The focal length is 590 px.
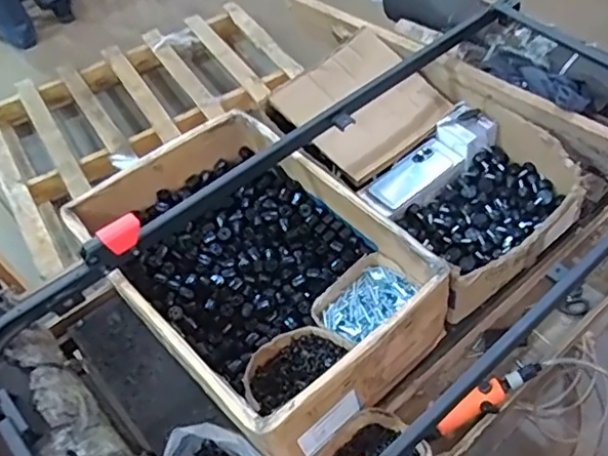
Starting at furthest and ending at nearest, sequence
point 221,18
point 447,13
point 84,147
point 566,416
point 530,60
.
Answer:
point 221,18, point 84,147, point 566,416, point 447,13, point 530,60

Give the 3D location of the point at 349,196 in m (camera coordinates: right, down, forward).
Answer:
(0.074, -0.050, 0.943)

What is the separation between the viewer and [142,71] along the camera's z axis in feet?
9.13

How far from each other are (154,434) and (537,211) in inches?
29.22

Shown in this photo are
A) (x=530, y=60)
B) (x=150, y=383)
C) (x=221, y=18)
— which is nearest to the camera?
(x=150, y=383)

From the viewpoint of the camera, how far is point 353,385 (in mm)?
788

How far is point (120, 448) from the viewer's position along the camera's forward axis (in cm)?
76.3

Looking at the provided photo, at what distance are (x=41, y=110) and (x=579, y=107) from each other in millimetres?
2145

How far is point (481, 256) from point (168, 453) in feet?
1.88

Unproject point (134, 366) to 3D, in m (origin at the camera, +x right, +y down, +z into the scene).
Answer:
(-0.268, 0.226, 1.012)

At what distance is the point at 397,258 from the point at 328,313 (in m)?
0.14

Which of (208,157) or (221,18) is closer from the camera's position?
(208,157)

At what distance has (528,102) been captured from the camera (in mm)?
1023

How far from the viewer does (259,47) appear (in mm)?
2707

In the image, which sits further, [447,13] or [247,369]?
[447,13]

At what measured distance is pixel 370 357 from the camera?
0.80 m

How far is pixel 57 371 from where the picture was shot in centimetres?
82.6

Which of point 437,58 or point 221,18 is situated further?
point 221,18

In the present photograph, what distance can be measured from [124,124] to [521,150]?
1966 millimetres

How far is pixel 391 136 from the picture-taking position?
3.662 ft

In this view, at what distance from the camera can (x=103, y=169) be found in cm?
228.3

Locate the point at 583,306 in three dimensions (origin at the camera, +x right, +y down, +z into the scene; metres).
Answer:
(0.494, 0.138, 0.979)

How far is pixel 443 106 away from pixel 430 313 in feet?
1.53
